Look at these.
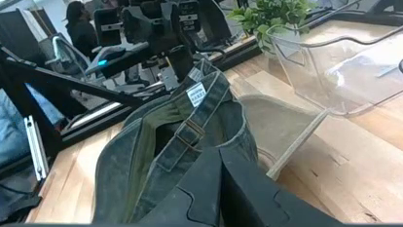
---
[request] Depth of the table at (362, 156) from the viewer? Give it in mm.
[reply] 338 mm
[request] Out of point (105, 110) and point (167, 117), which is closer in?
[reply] Point (167, 117)
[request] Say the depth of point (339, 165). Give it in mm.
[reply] 340 mm
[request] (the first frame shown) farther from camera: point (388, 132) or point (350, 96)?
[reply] Point (350, 96)
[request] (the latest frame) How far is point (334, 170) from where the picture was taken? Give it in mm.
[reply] 337 mm
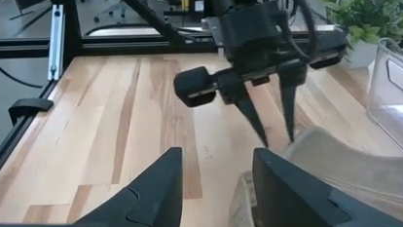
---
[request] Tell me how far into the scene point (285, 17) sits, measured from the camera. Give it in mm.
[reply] 299 mm
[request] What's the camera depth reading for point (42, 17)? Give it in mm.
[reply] 3624 mm
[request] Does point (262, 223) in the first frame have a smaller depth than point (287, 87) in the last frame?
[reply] Yes
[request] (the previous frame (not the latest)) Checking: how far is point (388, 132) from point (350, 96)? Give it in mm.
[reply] 104 mm
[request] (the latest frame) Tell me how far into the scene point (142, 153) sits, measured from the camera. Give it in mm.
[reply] 393 mm
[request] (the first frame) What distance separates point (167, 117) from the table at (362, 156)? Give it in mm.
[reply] 216 mm
